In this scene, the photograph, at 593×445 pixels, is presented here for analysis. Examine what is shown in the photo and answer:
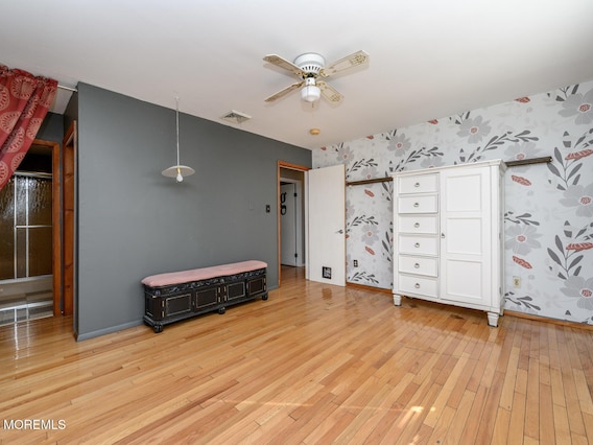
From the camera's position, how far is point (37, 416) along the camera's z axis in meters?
1.57

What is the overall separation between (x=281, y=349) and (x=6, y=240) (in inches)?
218

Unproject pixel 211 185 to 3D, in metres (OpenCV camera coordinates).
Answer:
(-1.12, -0.49, 3.56)

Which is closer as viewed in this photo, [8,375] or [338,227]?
[8,375]

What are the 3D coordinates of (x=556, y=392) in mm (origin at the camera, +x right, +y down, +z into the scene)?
(1683, 1097, 1763)

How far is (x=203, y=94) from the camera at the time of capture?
111 inches

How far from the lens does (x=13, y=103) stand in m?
2.30

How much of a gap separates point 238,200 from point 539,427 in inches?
139

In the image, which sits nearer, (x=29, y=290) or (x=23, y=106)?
(x=23, y=106)

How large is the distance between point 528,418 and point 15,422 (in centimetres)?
290

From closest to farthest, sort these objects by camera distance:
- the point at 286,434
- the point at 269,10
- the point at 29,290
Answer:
the point at 286,434 < the point at 269,10 < the point at 29,290

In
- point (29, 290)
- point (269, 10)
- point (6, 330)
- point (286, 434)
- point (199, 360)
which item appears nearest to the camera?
point (286, 434)

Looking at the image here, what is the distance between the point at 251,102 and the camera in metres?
3.05

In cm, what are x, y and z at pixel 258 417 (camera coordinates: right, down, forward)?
(-22, 112, 156)

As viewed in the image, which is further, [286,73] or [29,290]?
[29,290]

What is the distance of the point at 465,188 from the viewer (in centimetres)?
298

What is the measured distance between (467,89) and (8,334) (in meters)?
5.26

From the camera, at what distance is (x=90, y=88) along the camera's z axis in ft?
8.50

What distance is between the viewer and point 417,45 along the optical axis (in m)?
2.08

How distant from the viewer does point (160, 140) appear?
3.07 metres

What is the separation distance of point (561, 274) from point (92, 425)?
4.16m

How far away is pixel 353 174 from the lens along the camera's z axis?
14.9 feet

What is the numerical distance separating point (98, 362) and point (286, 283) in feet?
9.68
